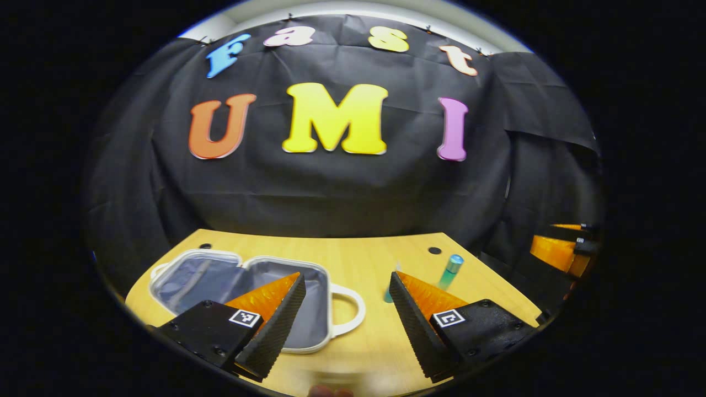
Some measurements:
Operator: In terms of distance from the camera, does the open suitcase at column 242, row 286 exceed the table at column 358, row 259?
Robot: No.
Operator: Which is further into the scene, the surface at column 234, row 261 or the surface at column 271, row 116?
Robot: It would be the surface at column 271, row 116.
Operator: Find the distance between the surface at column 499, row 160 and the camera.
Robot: About 22.3 inches from the camera.
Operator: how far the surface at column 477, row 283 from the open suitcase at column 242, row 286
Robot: Somewhere around 23.4 inches.
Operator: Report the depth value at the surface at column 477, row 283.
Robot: That's 13.9 inches.
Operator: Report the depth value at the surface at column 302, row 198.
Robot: About 22.5 inches from the camera.
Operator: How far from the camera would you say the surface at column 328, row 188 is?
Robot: Its depth is about 22.4 inches.
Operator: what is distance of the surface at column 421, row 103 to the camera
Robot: Its depth is about 20.7 inches.
